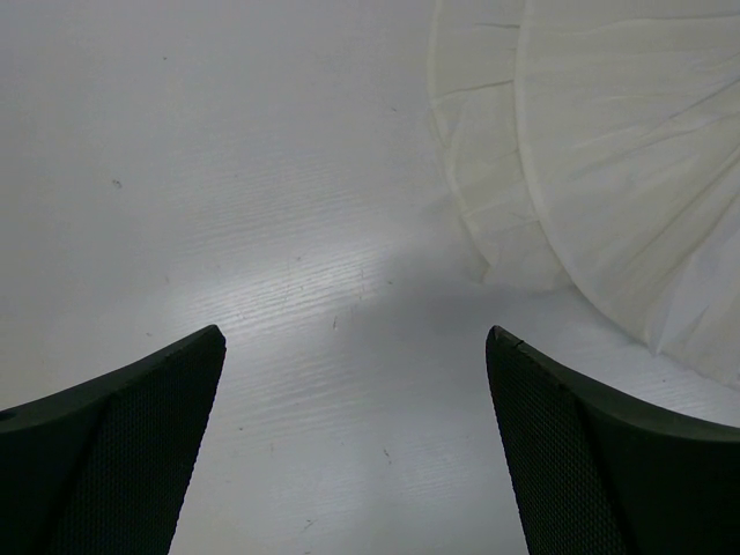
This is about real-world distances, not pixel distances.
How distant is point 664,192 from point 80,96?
44.2cm

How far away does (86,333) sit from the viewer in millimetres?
343

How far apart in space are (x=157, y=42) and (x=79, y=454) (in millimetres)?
358

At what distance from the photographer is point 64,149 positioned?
1.129ft

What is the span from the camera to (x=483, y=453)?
33.0cm

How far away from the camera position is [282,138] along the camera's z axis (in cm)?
33.7

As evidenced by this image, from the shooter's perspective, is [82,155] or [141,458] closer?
[141,458]

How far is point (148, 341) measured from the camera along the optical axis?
1.117 feet

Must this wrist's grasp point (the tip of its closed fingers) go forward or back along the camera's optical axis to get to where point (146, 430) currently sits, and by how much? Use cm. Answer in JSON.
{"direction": "back", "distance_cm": 5.2}

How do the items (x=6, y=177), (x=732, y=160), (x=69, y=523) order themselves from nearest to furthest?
(x=69, y=523) < (x=732, y=160) < (x=6, y=177)

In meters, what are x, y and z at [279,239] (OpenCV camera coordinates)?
(-0.067, -0.031, 0.337)

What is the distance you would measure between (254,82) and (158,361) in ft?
0.939

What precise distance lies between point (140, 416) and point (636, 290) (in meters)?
0.334

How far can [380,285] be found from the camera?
1.094 feet

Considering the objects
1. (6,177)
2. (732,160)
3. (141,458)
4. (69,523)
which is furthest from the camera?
(6,177)

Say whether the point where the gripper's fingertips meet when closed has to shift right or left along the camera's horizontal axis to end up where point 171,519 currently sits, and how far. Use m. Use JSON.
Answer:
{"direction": "left", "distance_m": 0.043}

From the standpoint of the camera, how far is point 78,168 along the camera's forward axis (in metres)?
0.344

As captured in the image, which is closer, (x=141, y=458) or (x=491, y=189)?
(x=141, y=458)

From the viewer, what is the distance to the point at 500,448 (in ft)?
1.080

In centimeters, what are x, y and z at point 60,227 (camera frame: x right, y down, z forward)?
(-23.7, -4.2, 34.4)

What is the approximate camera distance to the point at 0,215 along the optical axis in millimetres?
346

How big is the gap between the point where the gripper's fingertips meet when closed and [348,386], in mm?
195

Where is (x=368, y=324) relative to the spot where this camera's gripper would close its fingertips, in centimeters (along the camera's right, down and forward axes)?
(0.5, 1.4, 18.4)

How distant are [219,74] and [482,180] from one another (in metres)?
0.213

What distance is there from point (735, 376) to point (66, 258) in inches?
19.77

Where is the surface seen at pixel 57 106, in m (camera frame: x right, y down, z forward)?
(-0.240, -0.134, 0.345)

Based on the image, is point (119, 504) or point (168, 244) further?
point (168, 244)
